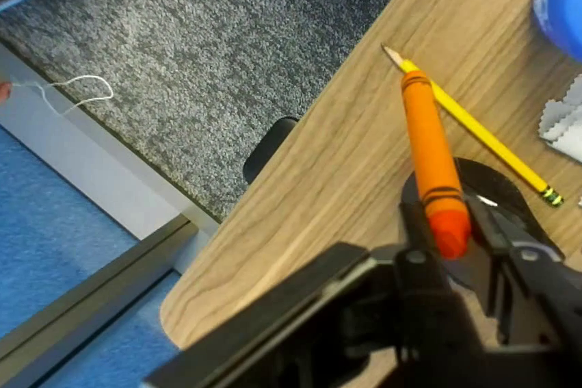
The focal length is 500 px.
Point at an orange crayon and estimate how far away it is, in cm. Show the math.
Pixel: (438, 180)
Endpoints: (414, 169), (453, 159)
Span in pixels = √((453 − 414)² + (169 − 159)²) = 40 px
Physical span ≈ 1.4 cm
Depth = focal length × physical span ÷ span in pixels = 500 × 1.4 ÷ 40 = 17.5 cm
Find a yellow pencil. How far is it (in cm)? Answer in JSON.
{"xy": [461, 115], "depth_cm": 31.0}
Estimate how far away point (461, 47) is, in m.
0.306
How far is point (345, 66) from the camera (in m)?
0.327
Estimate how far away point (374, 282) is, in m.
0.120
